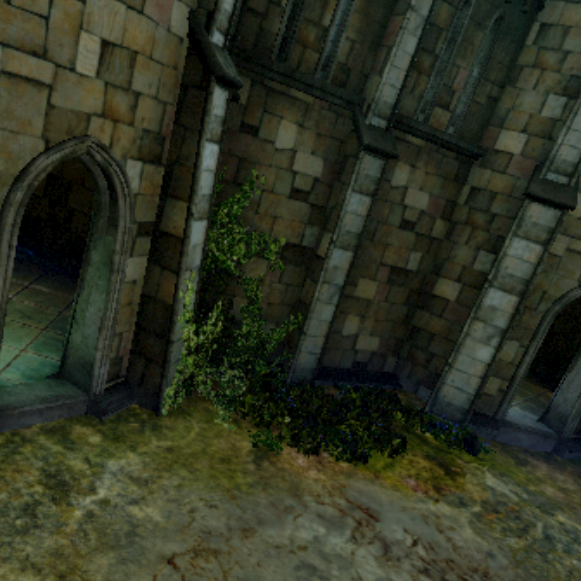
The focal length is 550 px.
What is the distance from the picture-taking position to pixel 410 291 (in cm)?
1383

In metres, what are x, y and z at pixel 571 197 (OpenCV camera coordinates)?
(5.79, -1.87, 12.57)

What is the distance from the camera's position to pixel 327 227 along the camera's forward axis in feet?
38.4

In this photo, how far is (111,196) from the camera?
762 centimetres

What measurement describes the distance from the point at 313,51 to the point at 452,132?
4.09 m

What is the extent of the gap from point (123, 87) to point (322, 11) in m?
4.90

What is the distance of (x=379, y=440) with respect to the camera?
10.4 m

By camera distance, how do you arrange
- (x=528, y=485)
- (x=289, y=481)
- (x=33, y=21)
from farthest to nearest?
(x=528, y=485) > (x=289, y=481) > (x=33, y=21)

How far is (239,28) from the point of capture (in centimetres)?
928

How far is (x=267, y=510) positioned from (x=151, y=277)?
3.97 metres

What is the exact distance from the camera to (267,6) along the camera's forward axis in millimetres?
9877

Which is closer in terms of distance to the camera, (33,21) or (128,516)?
(33,21)

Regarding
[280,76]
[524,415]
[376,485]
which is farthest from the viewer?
[524,415]

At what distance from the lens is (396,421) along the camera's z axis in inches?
474

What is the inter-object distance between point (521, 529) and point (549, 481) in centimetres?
347

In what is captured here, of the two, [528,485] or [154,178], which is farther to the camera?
[528,485]

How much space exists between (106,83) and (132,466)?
5064 mm

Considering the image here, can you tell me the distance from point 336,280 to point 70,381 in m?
5.82

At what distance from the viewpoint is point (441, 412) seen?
13.2 m

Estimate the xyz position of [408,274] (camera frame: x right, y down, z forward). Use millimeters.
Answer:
(2722, -336, 13623)

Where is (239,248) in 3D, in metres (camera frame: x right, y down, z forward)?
(-1.04, -0.79, 10.71)

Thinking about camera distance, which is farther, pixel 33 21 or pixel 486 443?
pixel 486 443

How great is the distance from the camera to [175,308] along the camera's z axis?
28.1 ft
